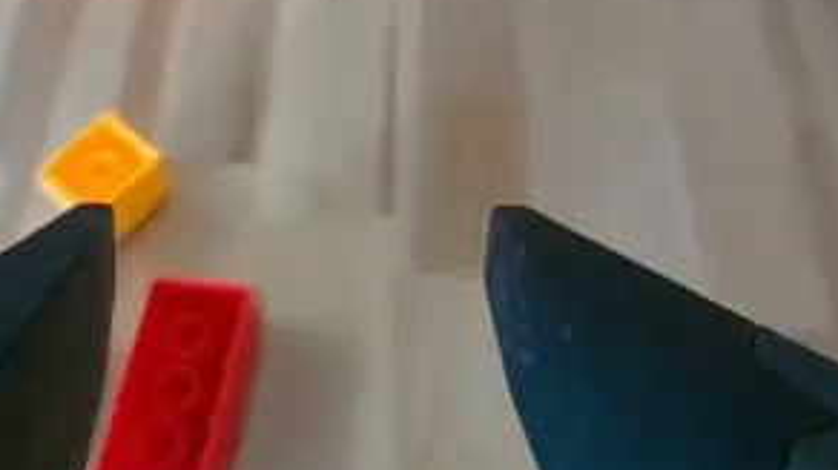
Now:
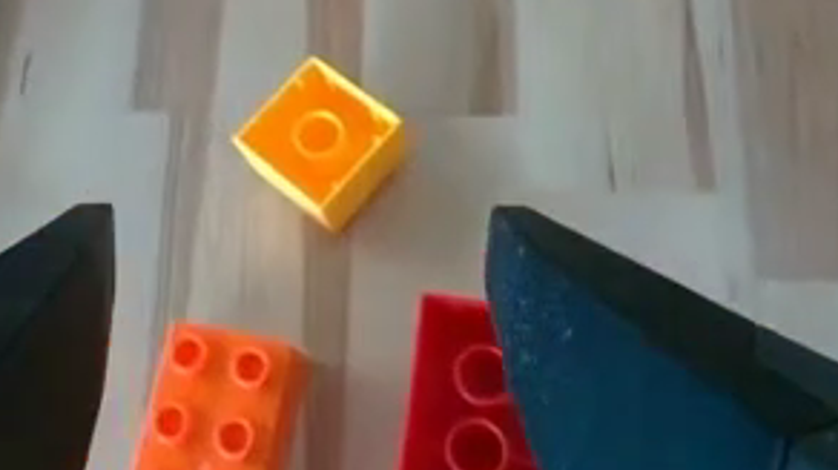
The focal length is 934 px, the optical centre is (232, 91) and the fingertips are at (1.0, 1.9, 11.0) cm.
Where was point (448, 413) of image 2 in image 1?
[158, 362]
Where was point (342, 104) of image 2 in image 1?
[119, 145]
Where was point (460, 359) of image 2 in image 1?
[175, 324]
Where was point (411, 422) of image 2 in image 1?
[129, 369]
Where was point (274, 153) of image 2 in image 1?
[64, 183]
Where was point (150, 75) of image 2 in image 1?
out of view
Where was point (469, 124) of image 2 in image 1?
[225, 171]
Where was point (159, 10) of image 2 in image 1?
[10, 92]
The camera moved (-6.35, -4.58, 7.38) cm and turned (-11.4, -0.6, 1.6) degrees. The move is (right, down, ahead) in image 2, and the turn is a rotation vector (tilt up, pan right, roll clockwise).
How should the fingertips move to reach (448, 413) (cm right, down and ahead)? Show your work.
Same point in image 1: (158, 362)
Lens distortion: small
With the camera's turn undone = (158, 362) rotated by (11.4, 0.6, -1.6) degrees = (175, 171)
Disparity in x = 175 - 448 = -273 px
Pixels from centre = 175 - 232 = -57 px
Depth = (focal length * move right - pixels from centre * move ahead) / disparity = (934 * (-6.35) - (-57) * 7.38) / (-273) = (-5930.9 - (-420.66)) / (-273) = -5510.24 / (-273) = 20.2 cm
Right of the camera = (x - centre x) * depth / focal length = (448 - 232) * 20.2 / 934 = 4.7 cm
Down from the camera = (y - centre y) * depth / focal length = (413 - 91) * 20.2 / 934 = 7.0 cm
Offset = (right, down, depth) - fingertips = (4.7, 7.0, 20.2) - (1.0, 1.9, 11.0) = (3.7, 5.1, 9.2) cm
Between the fingers? no
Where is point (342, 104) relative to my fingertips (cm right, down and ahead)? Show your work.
Same point in image 1: (119, 145)
Lens distortion: small
With the camera's turn undone = (119, 145) rotated by (11.4, 0.6, -1.6) degrees = (127, -39)
Disparity in x = 127 - 342 = -215 px
Pixels from centre = 127 - 232 = -105 px
Depth = (focal length * move right - pixels from centre * move ahead) / disparity = (934 * (-6.35) - (-105) * 7.38) / (-215) = (-5930.9 - (-774.9)) / (-215) = -5156 / (-215) = 24.0 cm
Right of the camera = (x - centre x) * depth / focal length = (342 - 232) * 24.0 / 934 = 2.8 cm
Down from the camera = (y - centre y) * depth / focal length = (104 - 91) * 24.0 / 934 = 0.3 cm
Offset = (right, down, depth) - fingertips = (2.8, 0.3, 24.0) - (1.0, 1.9, 11.0) = (1.8, -1.6, 13.0) cm
Between the fingers? no
